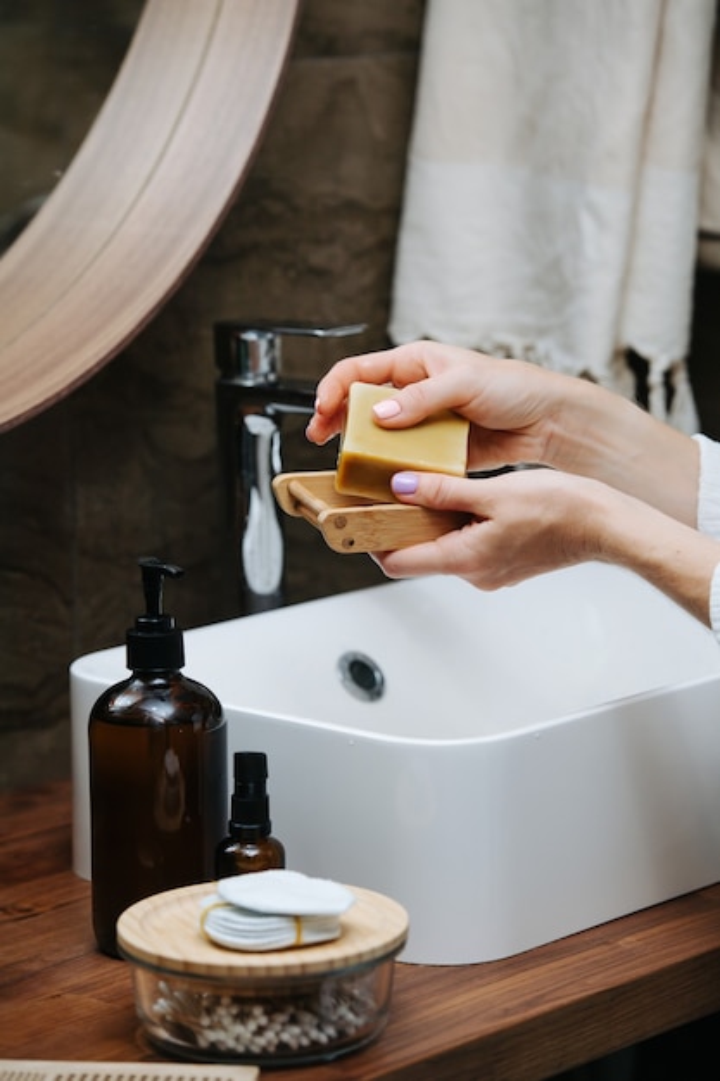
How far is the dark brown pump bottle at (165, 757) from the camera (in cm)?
128.0
